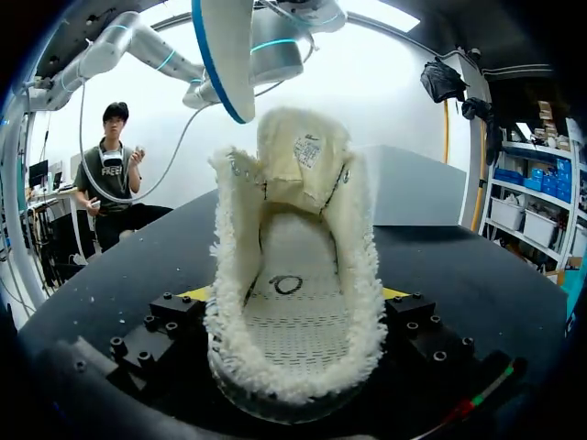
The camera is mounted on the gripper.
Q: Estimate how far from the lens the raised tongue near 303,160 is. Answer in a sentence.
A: The distance between the lens and the raised tongue near 303,160 is 16.2 centimetres.
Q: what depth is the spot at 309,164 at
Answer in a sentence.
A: From the lens, the spot at 309,164 is about 16.0 centimetres away.
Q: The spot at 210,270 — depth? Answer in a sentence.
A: In camera coordinates, the spot at 210,270 has a depth of 15.2 centimetres.
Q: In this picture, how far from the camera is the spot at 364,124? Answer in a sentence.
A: The image puts the spot at 364,124 at a depth of 133.9 centimetres.
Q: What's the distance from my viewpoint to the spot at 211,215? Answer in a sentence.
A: The camera sees the spot at 211,215 at a depth of 30.8 centimetres.
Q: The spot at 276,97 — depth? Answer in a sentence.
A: The camera is separated from the spot at 276,97 by 129.8 centimetres.
